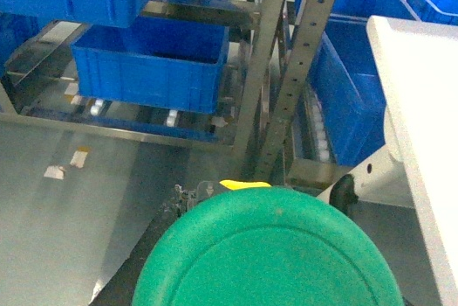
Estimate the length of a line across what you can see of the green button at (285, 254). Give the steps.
Actual size ≈ 4.1 cm
Edges: (149, 254), (380, 254)
Size in the image = 380 − 149 = 231 px
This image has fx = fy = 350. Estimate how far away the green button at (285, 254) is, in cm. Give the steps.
Depth = focal length × actual size / size in the image = 350 × 4.1 / 231 = 6.2 cm
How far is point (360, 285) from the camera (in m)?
0.06
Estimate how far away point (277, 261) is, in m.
0.06
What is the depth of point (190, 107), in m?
1.03
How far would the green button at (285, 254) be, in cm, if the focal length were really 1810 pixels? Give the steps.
Depth = focal length × actual size / size in the image = 1810 × 4.1 / 231 = 32.1 cm
